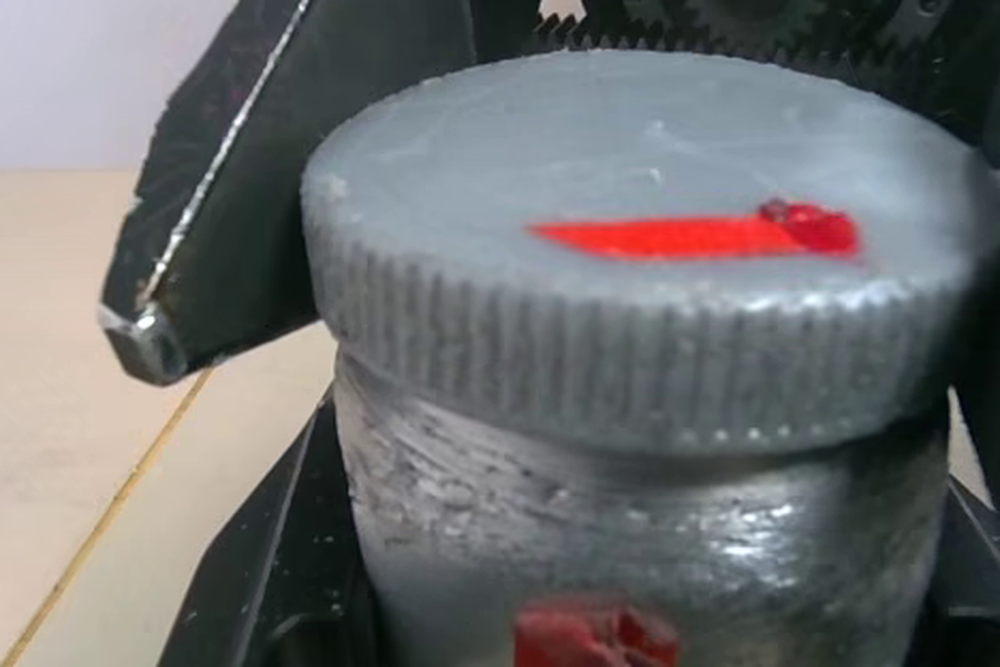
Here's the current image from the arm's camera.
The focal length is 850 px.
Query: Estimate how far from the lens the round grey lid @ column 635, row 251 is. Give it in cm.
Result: 5.0cm, roughly.
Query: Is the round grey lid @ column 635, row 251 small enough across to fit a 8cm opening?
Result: Yes.
